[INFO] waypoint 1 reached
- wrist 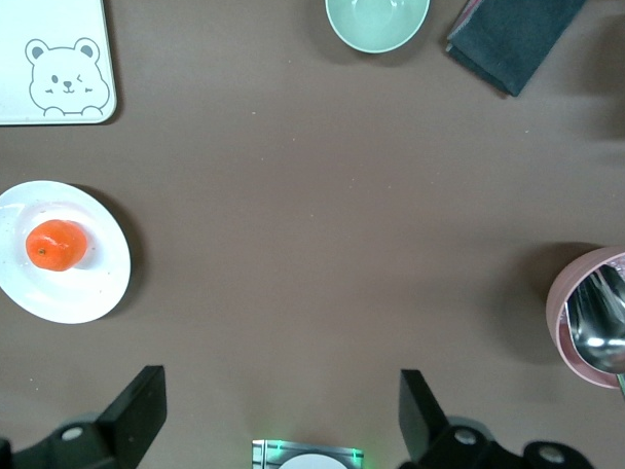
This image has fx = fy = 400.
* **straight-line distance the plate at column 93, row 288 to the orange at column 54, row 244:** 10.2 centimeters
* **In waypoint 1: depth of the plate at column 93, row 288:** 62.8 centimeters
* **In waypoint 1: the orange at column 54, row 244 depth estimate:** 55.6 centimeters
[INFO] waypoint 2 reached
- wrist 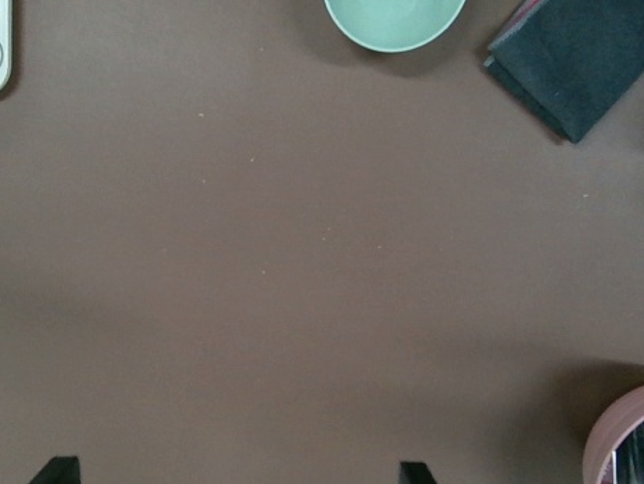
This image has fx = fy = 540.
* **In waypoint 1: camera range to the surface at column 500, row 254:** 58.3 centimeters
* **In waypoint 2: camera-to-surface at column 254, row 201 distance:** 53.4 centimeters
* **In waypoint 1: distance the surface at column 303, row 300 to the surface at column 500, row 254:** 30.2 centimeters
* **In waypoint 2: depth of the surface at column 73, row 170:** 53.2 centimeters
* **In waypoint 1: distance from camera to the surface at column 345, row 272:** 60.6 centimeters
